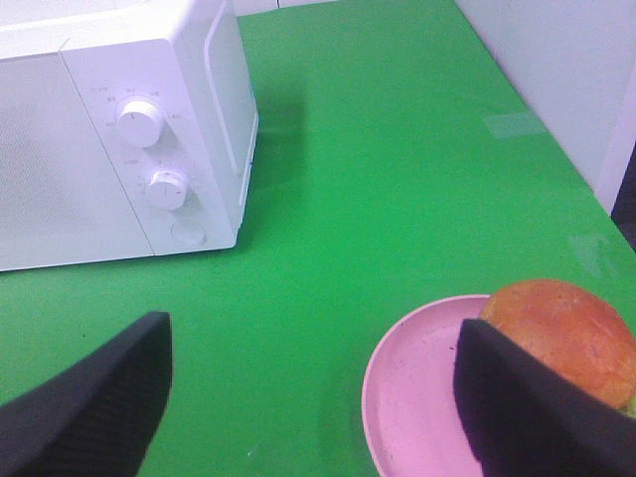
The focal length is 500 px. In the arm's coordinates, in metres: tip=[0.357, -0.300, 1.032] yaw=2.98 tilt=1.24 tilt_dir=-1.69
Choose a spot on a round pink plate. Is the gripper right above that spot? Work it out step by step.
Round pink plate: pixel (417, 393)
Spot straight below the gripper: below the picture
Gap right in the picture: about 0.053 m
Gap up in the picture: about 0.141 m
Picture right, in the arm's axes = (cos(yaw), sin(yaw)) = (cos(2.98), sin(2.98)) = (-0.987, 0.161)
Picture up, in the arm's axes = (-sin(yaw), cos(yaw)) = (-0.161, -0.987)
Move = gap right * picture right + gap up * picture up = 0.053 * (-0.987, 0.161) + 0.141 * (-0.161, -0.987) = (-0.075, -0.131) m
Target = tip + move = (0.357, -0.300) + (-0.075, -0.131) = (0.282, -0.431) m
Length of the move = sqrt((-0.075)^2 + (-0.131)^2) = 0.151 m
Lined up (within 0.02 m)? 0.151 >= 0.02, so no
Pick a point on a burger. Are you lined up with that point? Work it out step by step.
Burger: pixel (563, 333)
Spot straight below the gripper: below the picture
Gap right in the picture: about 0.130 m
Gap up in the picture: about 0.108 m
Picture right, in the arm's axes = (cos(yaw), sin(yaw)) = (cos(2.98), sin(2.98)) = (-0.987, 0.161)
Picture up, in the arm's axes = (-sin(yaw), cos(yaw)) = (-0.161, -0.987)
Move = gap right * picture right + gap up * picture up = 0.130 * (-0.987, 0.161) + 0.108 * (-0.161, -0.987) = (-0.146, -0.086) m
Target = tip + move = (0.357, -0.300) + (-0.146, -0.086) = (0.211, -0.386) m
Length of the move = sqrt((-0.146)^2 + (-0.086)^2) = 0.169 m
Lined up (within 0.02 m)? 0.169 >= 0.02, so no
